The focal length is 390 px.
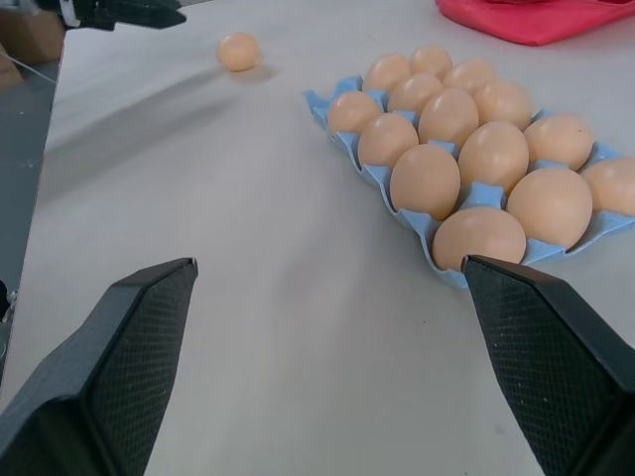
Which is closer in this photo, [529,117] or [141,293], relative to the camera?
[141,293]

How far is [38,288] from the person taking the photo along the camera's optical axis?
0.247 metres

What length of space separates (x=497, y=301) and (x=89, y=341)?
81 mm

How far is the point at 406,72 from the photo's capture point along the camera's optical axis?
32.9 cm

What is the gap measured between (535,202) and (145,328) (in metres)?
0.206

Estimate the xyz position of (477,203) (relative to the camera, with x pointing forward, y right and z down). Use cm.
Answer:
(21.6, 9.2, -1.9)

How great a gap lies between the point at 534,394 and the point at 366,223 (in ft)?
0.625

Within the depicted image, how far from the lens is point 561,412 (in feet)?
0.214

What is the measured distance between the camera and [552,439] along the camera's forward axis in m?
0.067

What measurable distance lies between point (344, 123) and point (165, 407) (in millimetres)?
243

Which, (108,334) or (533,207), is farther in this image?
(533,207)

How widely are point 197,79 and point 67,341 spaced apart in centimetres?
45.2

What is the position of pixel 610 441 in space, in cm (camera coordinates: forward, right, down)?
(5.7, 4.4, 3.0)

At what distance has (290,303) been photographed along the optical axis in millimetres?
212

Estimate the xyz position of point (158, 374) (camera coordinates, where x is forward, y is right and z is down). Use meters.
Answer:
(0.076, -0.030, 0.027)

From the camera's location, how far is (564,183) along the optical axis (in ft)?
0.677

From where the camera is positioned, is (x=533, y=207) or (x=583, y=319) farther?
(x=533, y=207)

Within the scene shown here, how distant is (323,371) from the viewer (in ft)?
0.597

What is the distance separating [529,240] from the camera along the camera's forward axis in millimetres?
201

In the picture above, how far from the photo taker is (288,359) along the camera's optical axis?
188 millimetres

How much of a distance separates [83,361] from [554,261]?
236mm

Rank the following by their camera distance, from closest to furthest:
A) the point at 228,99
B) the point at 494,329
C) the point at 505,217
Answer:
the point at 494,329
the point at 505,217
the point at 228,99

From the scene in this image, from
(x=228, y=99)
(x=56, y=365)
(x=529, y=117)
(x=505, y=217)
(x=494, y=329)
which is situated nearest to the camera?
(x=56, y=365)
